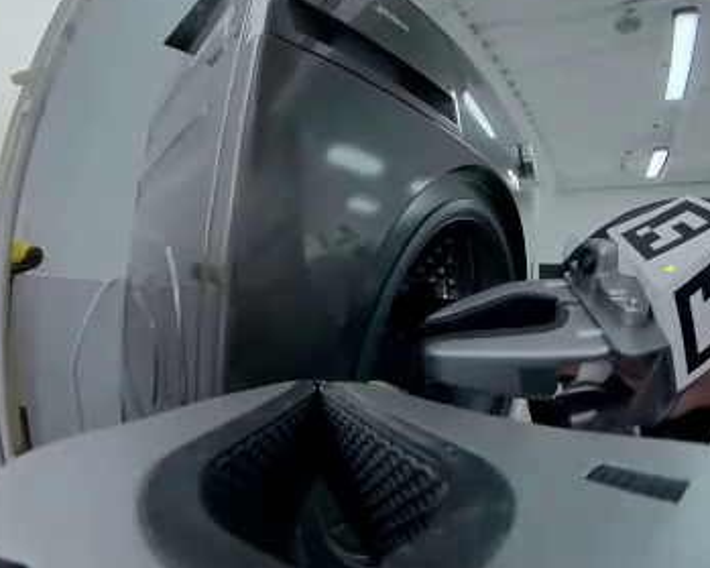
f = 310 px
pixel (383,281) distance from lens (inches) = 9.0
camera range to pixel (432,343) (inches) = 7.1
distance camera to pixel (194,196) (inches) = 7.3
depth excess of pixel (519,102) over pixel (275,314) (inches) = 111.2
